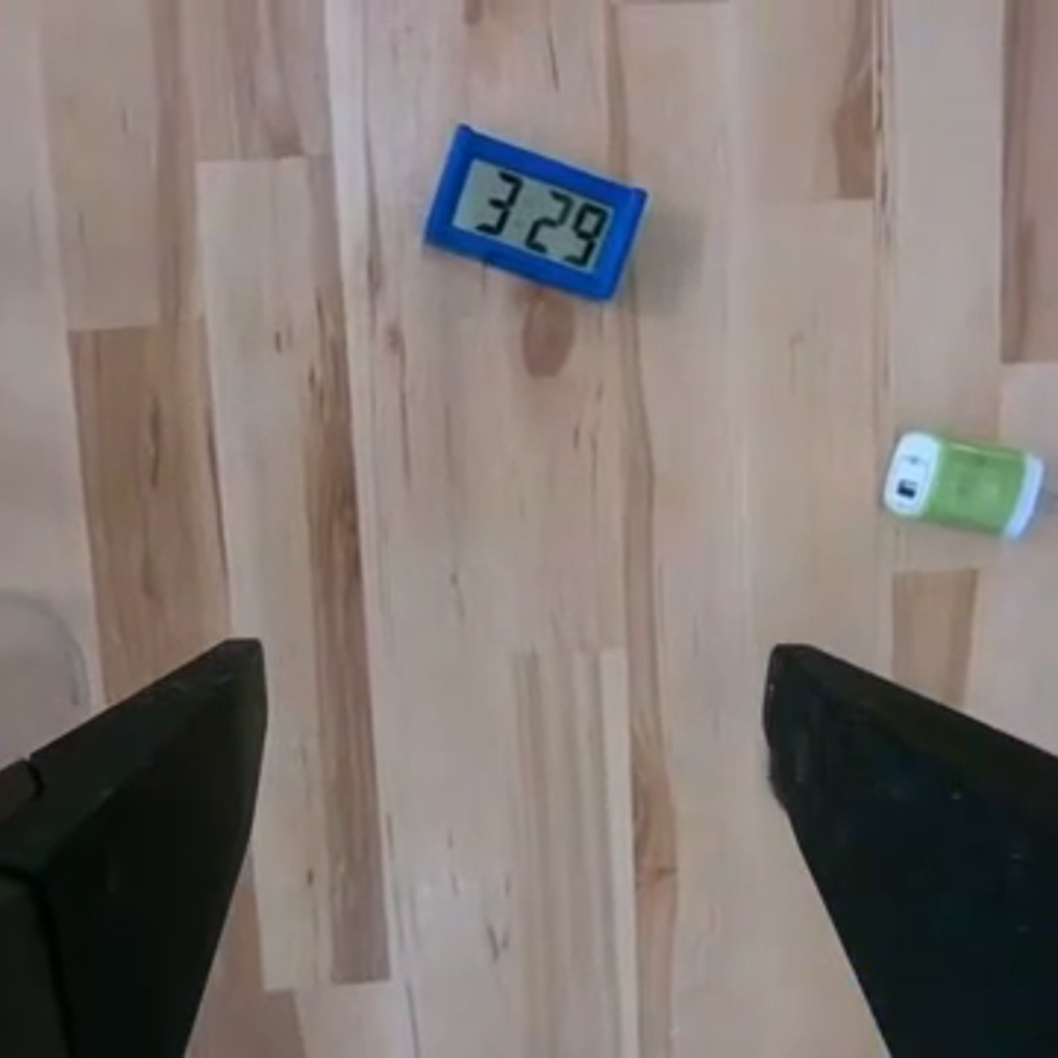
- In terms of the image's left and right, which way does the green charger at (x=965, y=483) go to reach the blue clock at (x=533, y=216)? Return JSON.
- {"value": "left"}
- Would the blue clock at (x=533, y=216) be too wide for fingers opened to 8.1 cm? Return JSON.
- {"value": false}
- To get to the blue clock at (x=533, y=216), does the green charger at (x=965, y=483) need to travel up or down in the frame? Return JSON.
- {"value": "up"}
